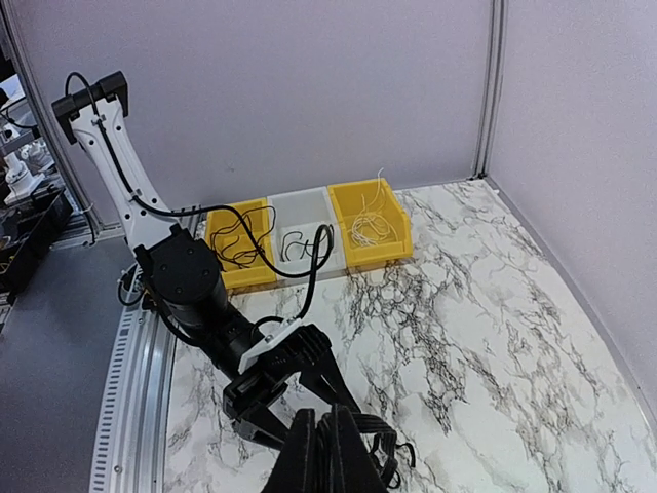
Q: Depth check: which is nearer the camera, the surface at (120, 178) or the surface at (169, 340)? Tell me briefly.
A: I'd say the surface at (120, 178).
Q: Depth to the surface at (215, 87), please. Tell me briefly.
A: 666 millimeters from the camera.
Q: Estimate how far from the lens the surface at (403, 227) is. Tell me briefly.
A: I'd say 612 millimeters.
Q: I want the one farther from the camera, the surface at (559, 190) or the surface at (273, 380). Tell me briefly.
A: the surface at (559, 190)
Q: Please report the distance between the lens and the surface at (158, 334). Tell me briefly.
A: Approximately 562 millimeters.
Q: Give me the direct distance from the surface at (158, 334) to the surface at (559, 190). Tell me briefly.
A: Straight line: 786 millimeters.
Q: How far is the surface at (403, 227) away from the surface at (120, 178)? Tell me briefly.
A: Around 458 millimeters, point to point.
